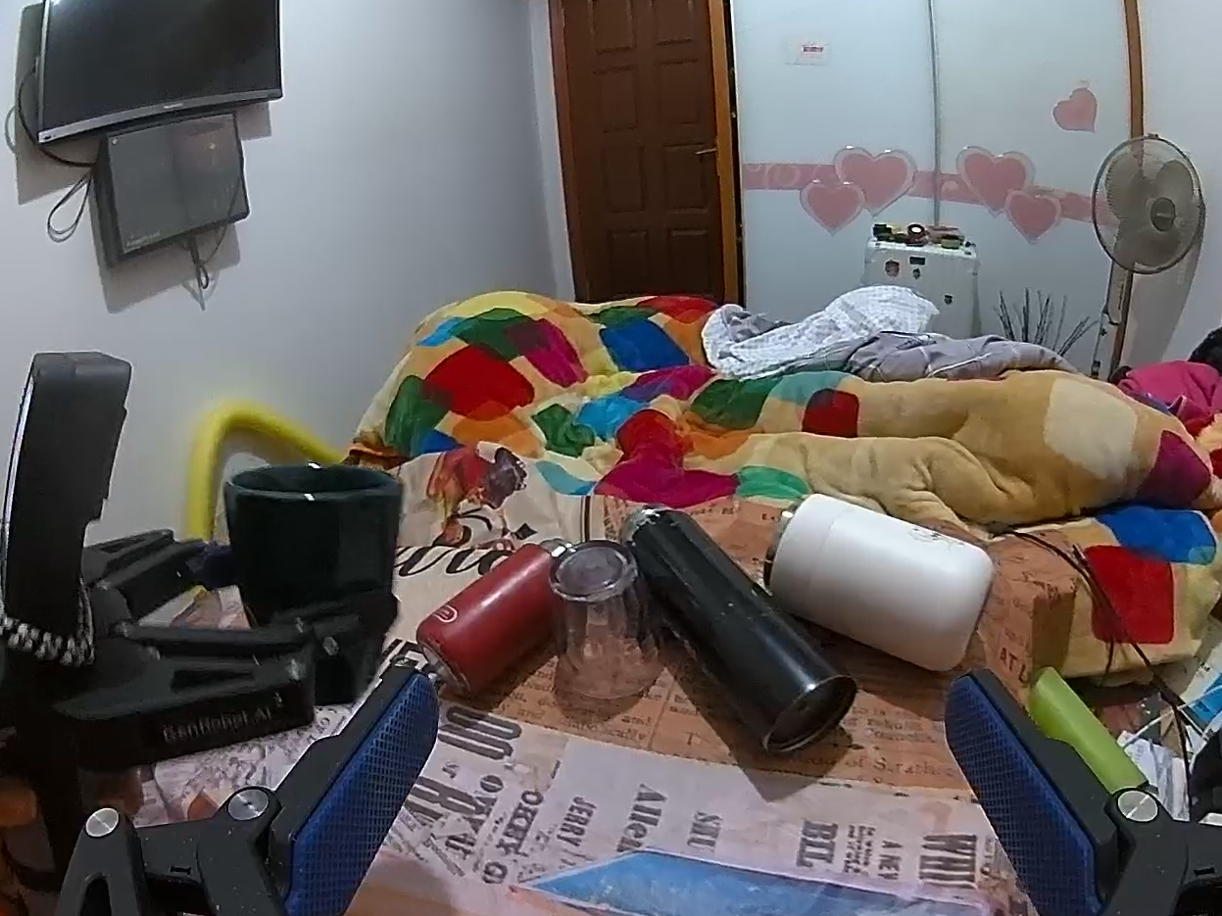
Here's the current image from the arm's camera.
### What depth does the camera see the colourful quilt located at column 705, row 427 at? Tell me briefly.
Close to 0.853 meters.

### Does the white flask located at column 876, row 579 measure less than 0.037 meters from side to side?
no

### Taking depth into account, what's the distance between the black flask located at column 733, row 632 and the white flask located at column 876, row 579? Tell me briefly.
Straight line: 0.089 meters.

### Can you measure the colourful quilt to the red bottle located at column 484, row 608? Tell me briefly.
Around 0.542 meters, point to point.

